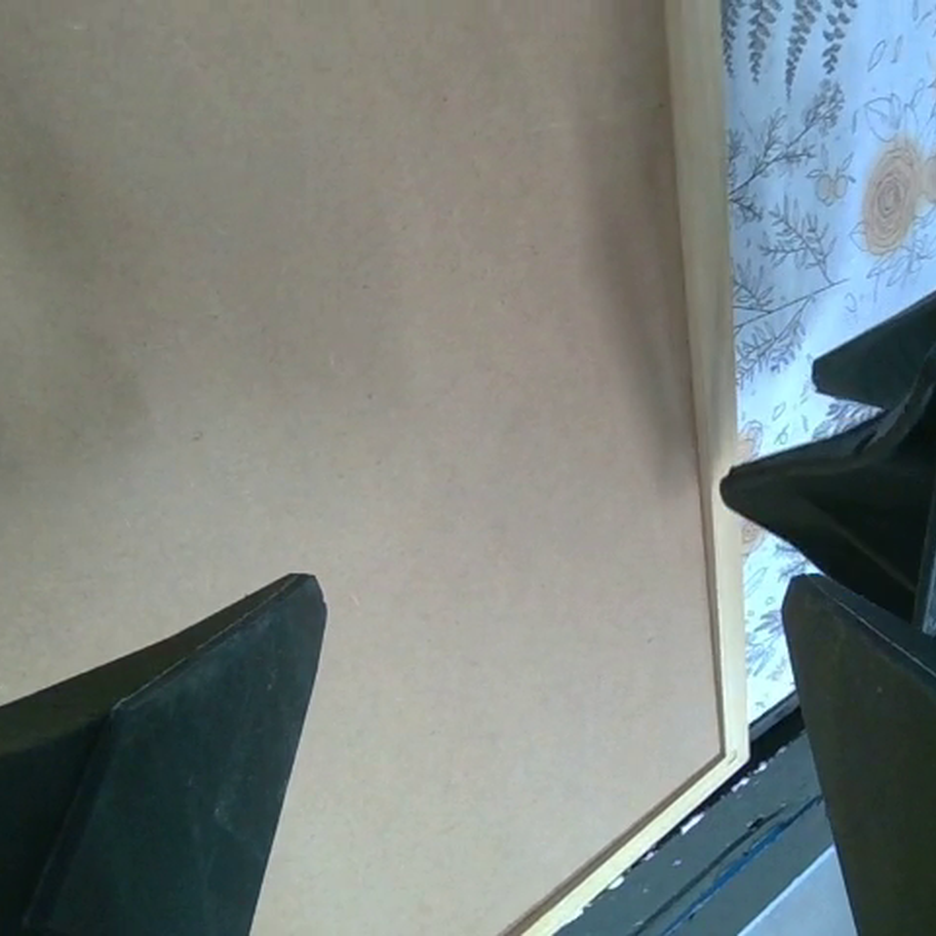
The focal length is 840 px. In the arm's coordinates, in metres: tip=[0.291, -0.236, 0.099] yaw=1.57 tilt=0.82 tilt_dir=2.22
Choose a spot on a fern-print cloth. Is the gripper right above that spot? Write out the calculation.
Fern-print cloth: pixel (901, 127)
Where the gripper would land: (340, 449)
Gap right in the image ≈ 0.244 m
Gap up in the image ≈ 0.072 m
Image right, in the arm's axes = (cos(yaw), sin(yaw)) = (cos(1.57), sin(1.57)) = (0.001, 1.000)
Image up, in the arm's axes = (-sin(yaw), cos(yaw)) = (-1.000, 0.001)
Move = gap right · image right + gap up · image up = 0.244 · (0.001, 1.000) + 0.072 · (-1.000, 0.001) = (-0.072, 0.244) m
Goal = tip + move = (0.291, -0.236) + (-0.072, 0.244) = (0.219, 0.008) m
Length of the move = √((-0.072)² + 0.244²) = 0.254 m
Lined up (within 0.02 m)? 0.254 ≥ 0.02, so no
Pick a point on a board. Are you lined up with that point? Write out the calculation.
Board: pixel (229, 303)
Where the gripper would land: (340, 449)
Gap right in the image ≈ -0.021 m
Gap up in the image ≈ 0.039 m
Image right, in the arm's axes = (cos(yaw), sin(yaw)) = (cos(1.57), sin(1.57)) = (0.001, 1.000)
Image up, in the arm's axes = (-sin(yaw), cos(yaw)) = (-1.000, 0.001)
Move = gap right · image right + gap up · image up = -0.021 · (0.001, 1.000) + 0.039 · (-1.000, 0.001) = (-0.039, -0.021) m
Goal = tip + move = (0.291, -0.236) + (-0.039, -0.021) = (0.252, -0.257) m
Length of the move = √((-0.039)² + (-0.021)²) = 0.044 m
Lined up (within 0.02 m)? 0.044 ≥ 0.02, so no
